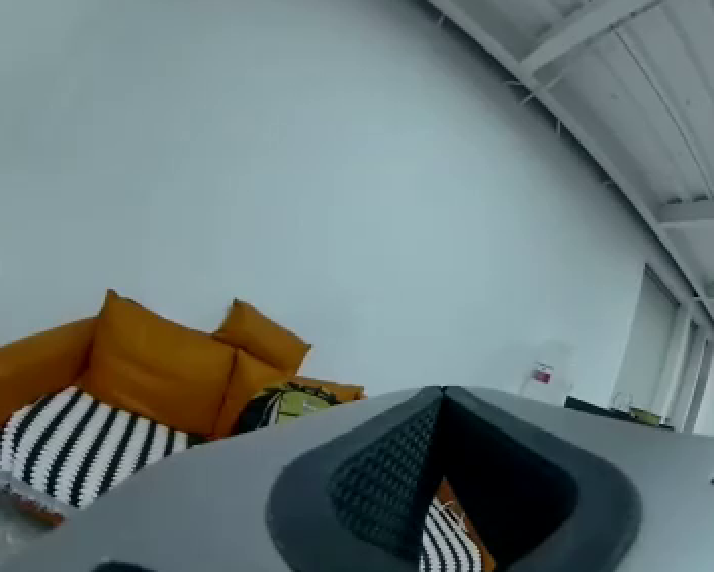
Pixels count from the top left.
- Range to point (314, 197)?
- approximately 1.23 m
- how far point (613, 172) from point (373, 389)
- approximately 2.20 m
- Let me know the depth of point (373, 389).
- approximately 1.34 m
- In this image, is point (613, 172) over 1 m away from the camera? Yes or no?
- yes
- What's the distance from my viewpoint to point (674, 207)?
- approximately 1.70 m
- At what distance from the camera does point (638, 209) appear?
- approximately 1.81 m
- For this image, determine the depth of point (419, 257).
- approximately 1.38 m
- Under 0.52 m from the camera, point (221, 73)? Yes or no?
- no
